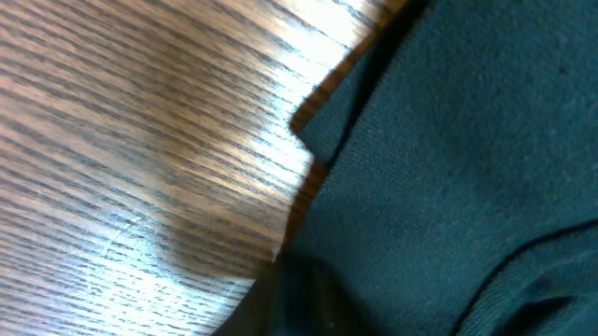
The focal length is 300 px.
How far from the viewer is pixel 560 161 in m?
0.084

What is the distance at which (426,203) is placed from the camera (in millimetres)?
91

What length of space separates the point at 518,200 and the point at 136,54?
0.114 metres

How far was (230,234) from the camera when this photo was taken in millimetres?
94

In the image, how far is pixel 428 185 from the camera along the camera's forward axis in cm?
8.9

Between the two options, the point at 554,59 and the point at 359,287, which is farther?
the point at 359,287

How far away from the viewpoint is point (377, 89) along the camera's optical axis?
8.1 cm

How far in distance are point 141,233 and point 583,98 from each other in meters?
0.127

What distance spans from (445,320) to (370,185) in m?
0.060

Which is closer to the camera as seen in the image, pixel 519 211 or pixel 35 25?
pixel 35 25

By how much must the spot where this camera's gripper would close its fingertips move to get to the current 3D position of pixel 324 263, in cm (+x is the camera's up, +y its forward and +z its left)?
(0.4, 0.1, -0.9)

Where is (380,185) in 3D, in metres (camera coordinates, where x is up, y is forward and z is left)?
(-0.005, 0.088, -0.023)

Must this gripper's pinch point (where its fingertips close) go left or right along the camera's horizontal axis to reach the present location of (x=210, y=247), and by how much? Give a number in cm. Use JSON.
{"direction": "left", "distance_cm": 2.7}

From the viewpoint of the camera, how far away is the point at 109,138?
0.263ft

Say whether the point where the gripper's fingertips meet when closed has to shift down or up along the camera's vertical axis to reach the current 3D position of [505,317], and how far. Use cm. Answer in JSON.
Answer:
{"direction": "down", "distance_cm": 1.9}

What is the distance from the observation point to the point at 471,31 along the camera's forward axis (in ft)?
0.244

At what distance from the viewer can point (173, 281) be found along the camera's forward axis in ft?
0.309

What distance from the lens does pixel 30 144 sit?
3.04 inches

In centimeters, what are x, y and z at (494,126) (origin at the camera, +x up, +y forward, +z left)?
(1.2, 8.2, -5.3)

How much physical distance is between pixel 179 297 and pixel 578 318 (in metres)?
0.136

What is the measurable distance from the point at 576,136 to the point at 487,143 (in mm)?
24

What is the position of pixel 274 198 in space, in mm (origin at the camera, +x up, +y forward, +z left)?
(-9, 93, 8)

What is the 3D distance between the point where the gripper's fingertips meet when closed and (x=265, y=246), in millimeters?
14

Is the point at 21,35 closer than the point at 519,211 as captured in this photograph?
Yes

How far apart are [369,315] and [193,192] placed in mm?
71
